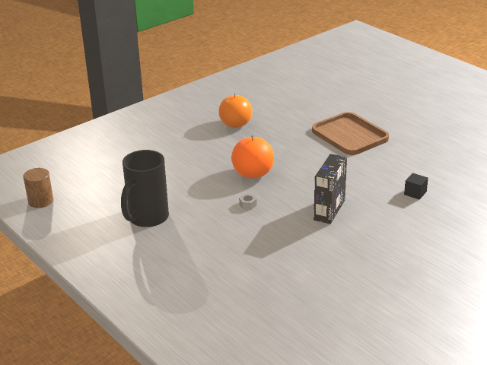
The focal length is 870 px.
Q1. Of the tray located at column 350, row 133 and the box located at column 329, row 188, which one is farther from the camera? Use a full sentence.
A1. Of the two, the box located at column 329, row 188 and the tray located at column 350, row 133, the farther is the tray.

Q2. Of the cylinder located at column 38, row 188 and the spot at pixel column 430, row 312, which one is farther from the camera? Use a full sentence.
A2. Of the two, the spot at pixel column 430, row 312 and the cylinder located at column 38, row 188, the farther is the cylinder located at column 38, row 188.

Q3. Of the block located at column 415, row 185 and the spot at pixel column 62, row 61, which one is farther from the camera? Use a full sentence.
A3. Of the two, the spot at pixel column 62, row 61 and the block located at column 415, row 185, the farther is the spot at pixel column 62, row 61.

